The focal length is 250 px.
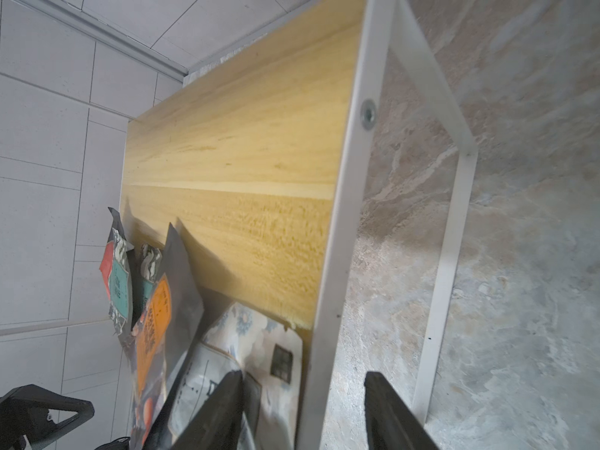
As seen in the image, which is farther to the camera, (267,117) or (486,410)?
(486,410)

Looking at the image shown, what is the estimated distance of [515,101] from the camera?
18.0cm

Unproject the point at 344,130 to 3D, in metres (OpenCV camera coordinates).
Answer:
(0.013, -0.025, 0.073)

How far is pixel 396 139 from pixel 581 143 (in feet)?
0.396

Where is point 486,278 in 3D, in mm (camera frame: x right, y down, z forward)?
(135, 36, 178)

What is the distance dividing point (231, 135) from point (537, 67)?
209 mm

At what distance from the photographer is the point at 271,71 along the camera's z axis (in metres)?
0.101

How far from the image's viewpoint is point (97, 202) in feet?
2.081

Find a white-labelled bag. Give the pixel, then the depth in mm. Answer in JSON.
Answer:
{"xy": [234, 334], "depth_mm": 94}

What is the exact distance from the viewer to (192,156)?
0.487 feet

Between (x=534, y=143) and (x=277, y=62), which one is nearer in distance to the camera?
(x=277, y=62)

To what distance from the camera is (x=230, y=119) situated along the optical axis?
12.0 centimetres

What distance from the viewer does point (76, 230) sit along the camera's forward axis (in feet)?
2.023

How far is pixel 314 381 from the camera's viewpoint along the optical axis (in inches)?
2.95

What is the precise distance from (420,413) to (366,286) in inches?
4.08

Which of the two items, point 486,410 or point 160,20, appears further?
point 160,20

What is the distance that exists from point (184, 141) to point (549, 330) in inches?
9.95

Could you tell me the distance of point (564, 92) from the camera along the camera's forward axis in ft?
0.533
